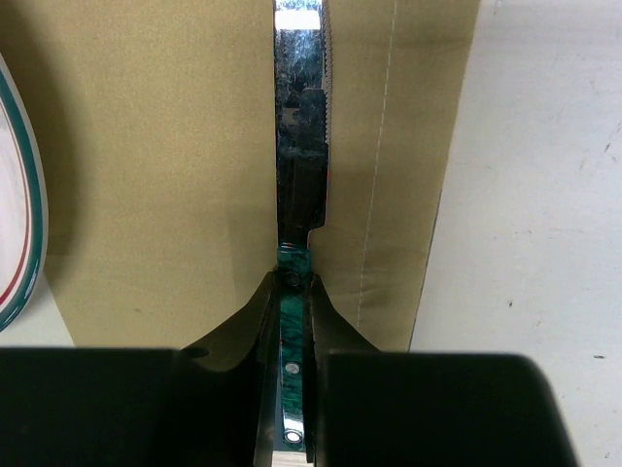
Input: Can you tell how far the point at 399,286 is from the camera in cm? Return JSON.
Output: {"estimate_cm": 14.8}
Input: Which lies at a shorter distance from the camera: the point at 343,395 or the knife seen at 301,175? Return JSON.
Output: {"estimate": "point at 343,395"}
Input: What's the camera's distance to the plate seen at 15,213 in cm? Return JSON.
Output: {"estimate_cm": 13.5}
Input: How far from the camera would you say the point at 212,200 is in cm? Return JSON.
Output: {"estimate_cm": 13.5}
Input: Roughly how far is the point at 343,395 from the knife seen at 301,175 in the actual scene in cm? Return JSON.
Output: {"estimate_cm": 9.9}
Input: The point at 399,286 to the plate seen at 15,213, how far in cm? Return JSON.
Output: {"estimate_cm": 14.4}
